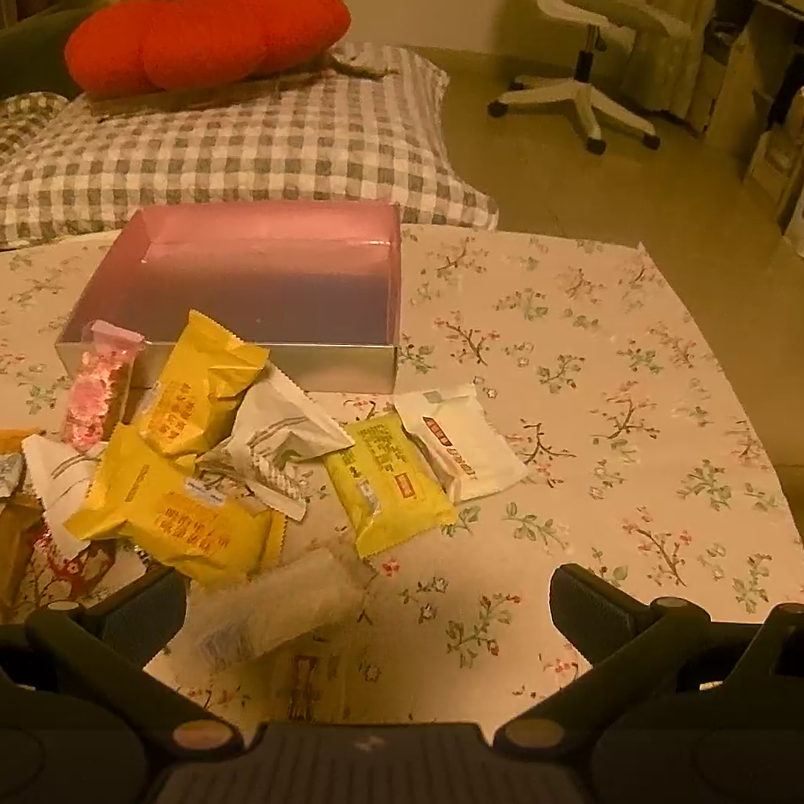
The distance separating the white packet near x=464, y=440 and the office chair near x=586, y=17 is roughly 59.6 inches.
From the camera's viewpoint, the farther of the yellow-green packet near x=388, y=485 and the office chair near x=586, y=17 is the office chair.
The yellow-green packet near x=388, y=485 is approximately 2.2 inches in width.
